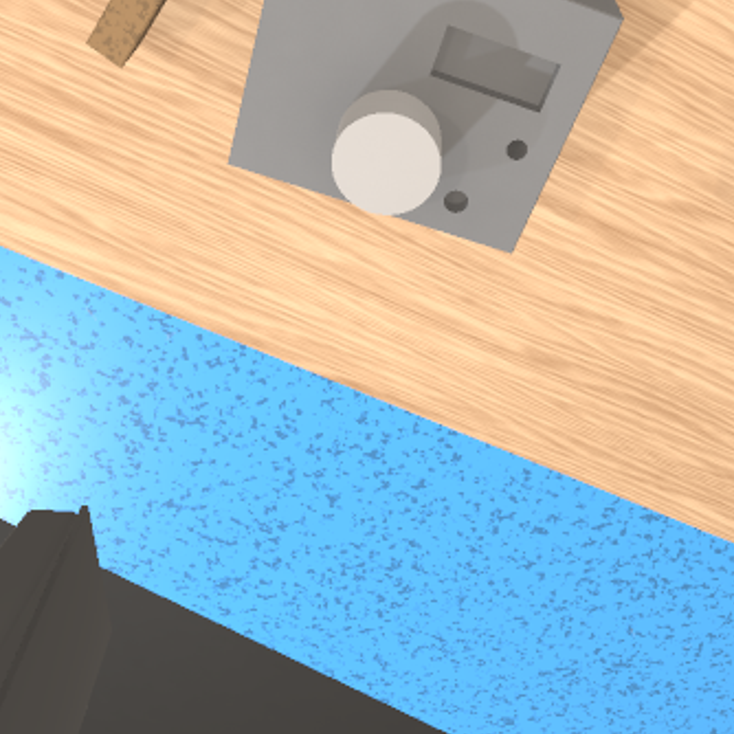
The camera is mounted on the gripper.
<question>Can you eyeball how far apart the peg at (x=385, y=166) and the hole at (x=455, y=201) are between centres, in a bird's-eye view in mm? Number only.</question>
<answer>31</answer>
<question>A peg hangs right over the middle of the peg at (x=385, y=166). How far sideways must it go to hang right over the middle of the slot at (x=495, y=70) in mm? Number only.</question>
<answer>40</answer>
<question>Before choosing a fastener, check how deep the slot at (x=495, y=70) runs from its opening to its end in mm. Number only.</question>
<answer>6</answer>
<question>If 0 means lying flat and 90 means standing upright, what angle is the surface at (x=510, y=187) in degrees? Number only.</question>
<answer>0</answer>
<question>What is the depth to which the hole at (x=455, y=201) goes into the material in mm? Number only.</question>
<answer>6</answer>
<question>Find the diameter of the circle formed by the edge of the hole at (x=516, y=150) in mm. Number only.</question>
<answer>7</answer>
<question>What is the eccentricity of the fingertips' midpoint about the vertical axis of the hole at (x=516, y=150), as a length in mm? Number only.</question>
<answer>55</answer>
